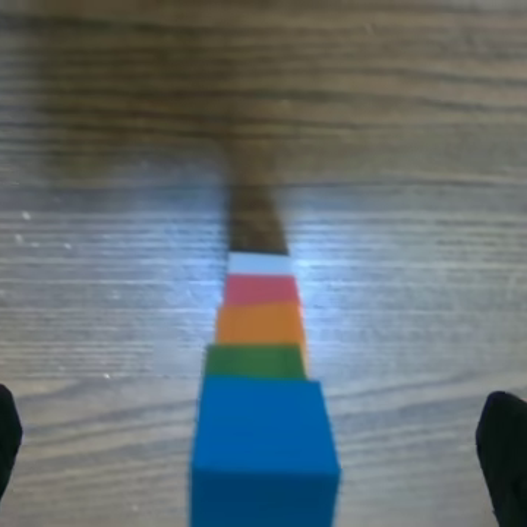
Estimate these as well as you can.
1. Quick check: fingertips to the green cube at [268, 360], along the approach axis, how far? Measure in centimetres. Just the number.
2
